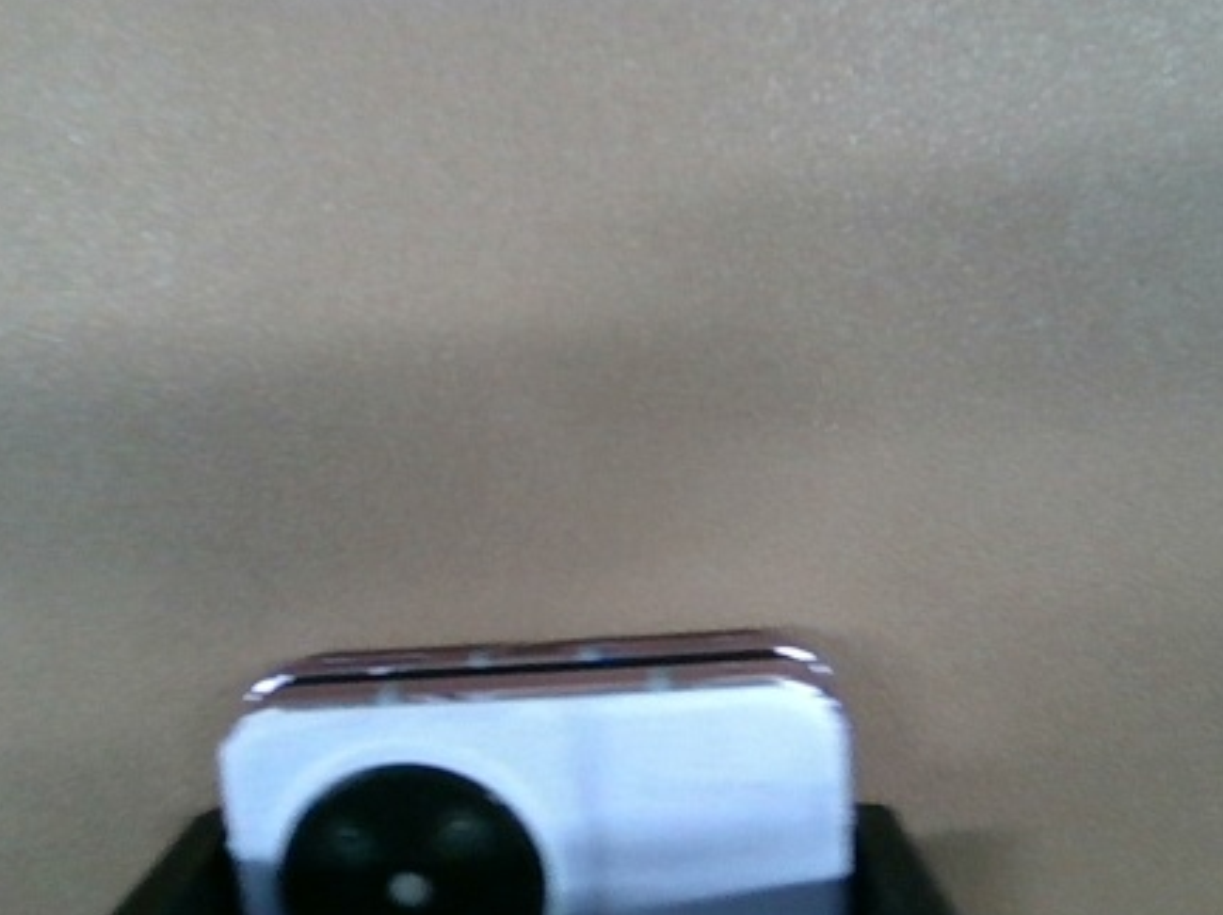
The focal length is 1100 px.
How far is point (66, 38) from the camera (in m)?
0.126
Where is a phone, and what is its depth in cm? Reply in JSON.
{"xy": [546, 871], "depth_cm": 12.6}
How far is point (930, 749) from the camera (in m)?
0.141
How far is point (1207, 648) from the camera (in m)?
0.138
